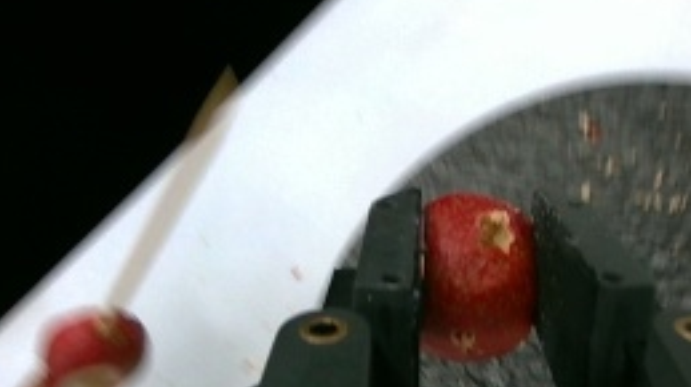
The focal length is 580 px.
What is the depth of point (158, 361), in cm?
34.1
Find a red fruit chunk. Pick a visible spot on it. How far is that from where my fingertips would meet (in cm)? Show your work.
Where the fingertips would meet: pixel (474, 228), depth ≈ 11.2 cm
Red fruit chunk: pixel (478, 230), depth ≈ 9.9 cm
Forward = object depth - fingertip depth = 9.9 - 11.2 = -1.3 cm
Right of the fingertips ≈ 0.0 cm
Down from the fingertips ≈ 0.0 cm
Total distance = √(forward² + right² + down²) = √((-1.3)² + 0.0² + 0.0²) = 1.3 cm
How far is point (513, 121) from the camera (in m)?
0.269
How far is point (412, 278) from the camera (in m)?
0.078
